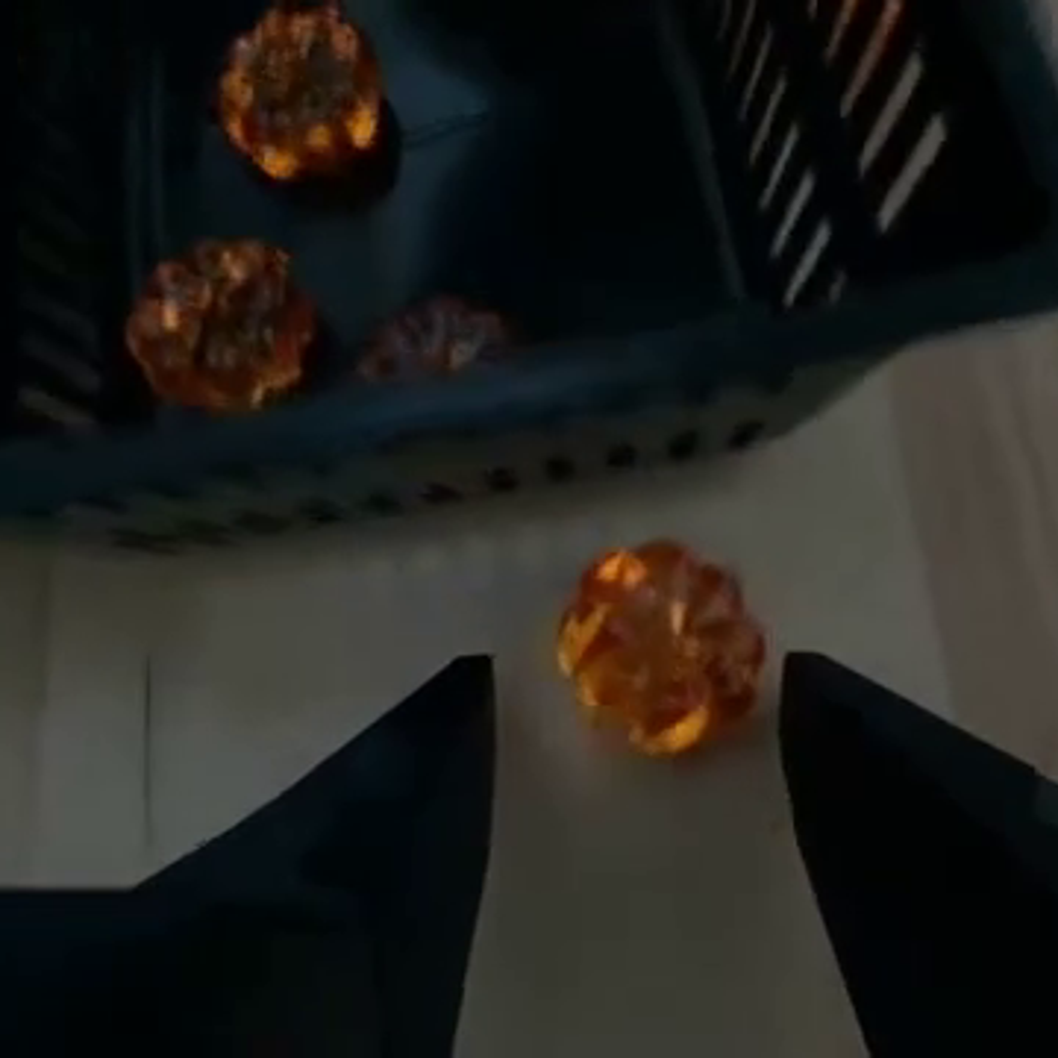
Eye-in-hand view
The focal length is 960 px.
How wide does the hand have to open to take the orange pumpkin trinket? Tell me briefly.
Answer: Somewhere near 2.2 cm.
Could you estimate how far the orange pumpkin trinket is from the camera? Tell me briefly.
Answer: About 10.5 cm from the camera.
